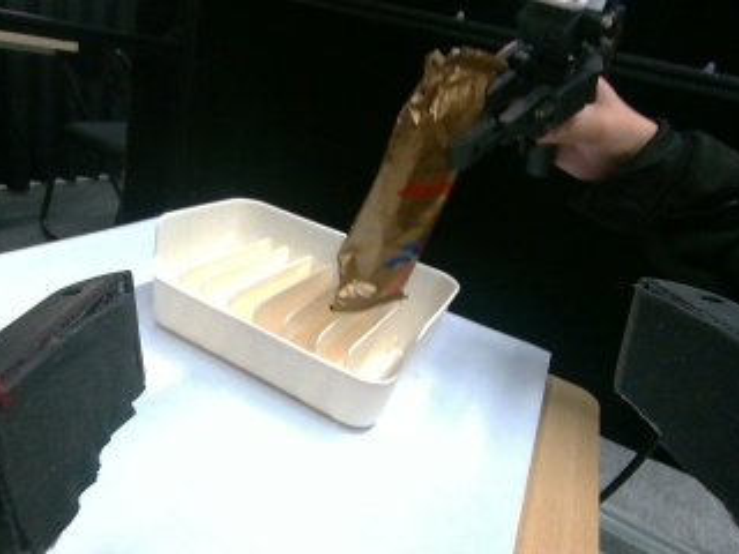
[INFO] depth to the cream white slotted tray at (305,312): 38 cm
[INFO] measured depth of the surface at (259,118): 137 cm
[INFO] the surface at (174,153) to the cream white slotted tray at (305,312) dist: 129 cm
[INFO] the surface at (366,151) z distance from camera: 128 cm
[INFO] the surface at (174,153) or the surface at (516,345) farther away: the surface at (174,153)
